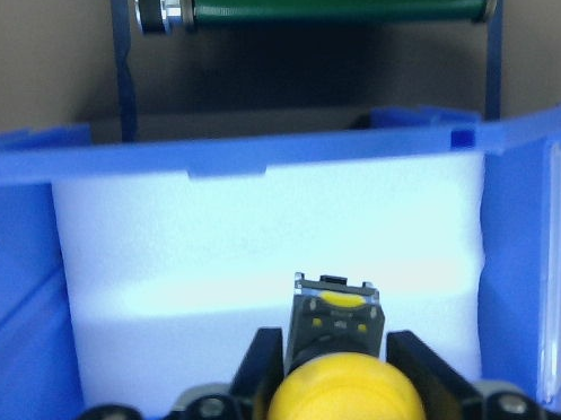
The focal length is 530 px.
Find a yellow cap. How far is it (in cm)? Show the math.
Pixel: (344, 395)
Edges: (274, 395), (418, 395)
Span in the image = 418 - 274 = 144 px
Physical span ≈ 3.2 cm
Depth = focal length × physical span / span in the image = 530 × 3.2 / 144 = 11.8 cm
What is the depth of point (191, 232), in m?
0.320
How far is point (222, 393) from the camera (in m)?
0.114
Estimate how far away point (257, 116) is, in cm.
33.8
